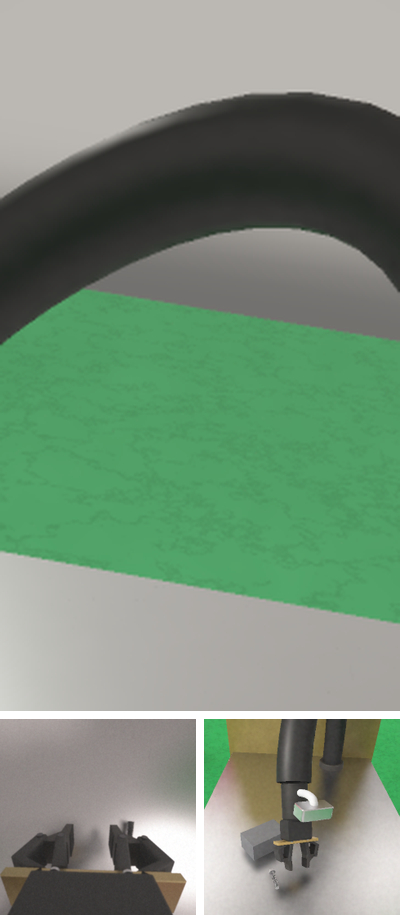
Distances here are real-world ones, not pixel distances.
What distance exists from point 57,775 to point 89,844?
0.085 metres

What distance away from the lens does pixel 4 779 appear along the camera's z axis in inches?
5.30

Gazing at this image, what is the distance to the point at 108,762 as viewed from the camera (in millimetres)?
165

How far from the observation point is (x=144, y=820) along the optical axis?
16.6 centimetres

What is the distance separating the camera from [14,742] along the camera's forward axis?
0.142 meters

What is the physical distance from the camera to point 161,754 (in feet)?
0.601

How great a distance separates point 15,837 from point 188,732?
0.257 meters

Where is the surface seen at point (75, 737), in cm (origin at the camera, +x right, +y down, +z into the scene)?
(-2.7, -9.4, 15.9)

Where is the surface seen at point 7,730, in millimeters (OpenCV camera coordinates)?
(-100, -96, 141)

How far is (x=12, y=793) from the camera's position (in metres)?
0.135

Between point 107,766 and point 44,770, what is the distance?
0.241 ft

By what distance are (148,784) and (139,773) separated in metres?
0.018

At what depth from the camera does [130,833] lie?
15.1 cm

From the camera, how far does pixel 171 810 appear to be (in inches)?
6.93

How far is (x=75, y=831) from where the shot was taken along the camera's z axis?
146 millimetres

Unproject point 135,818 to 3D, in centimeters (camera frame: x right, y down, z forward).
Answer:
(4.3, 0.2, 16.4)
